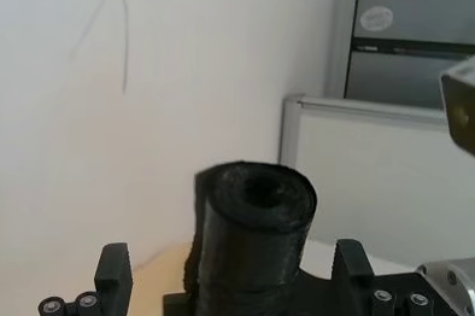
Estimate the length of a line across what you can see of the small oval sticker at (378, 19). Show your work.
Real size: about 6.1 cm
Edge pixels: (359, 19), (392, 19)
Size in pixels = 392 - 359 = 33 px
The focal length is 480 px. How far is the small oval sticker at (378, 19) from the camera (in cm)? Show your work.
Distance from the camera = focal length * real size / size in pixels = 480 * 6.1 / 33 = 88.7 cm
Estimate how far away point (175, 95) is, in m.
0.58
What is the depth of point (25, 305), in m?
0.47
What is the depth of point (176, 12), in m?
0.53
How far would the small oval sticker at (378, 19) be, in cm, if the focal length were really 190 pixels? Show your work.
Distance from the camera = focal length * real size / size in pixels = 190 * 6.1 / 33 = 35.1 cm
